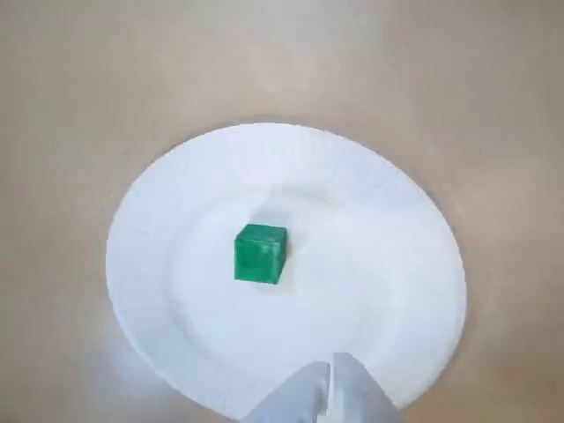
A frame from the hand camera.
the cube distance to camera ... 0.141 m.
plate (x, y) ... (397,265)
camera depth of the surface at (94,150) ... 0.156 m.
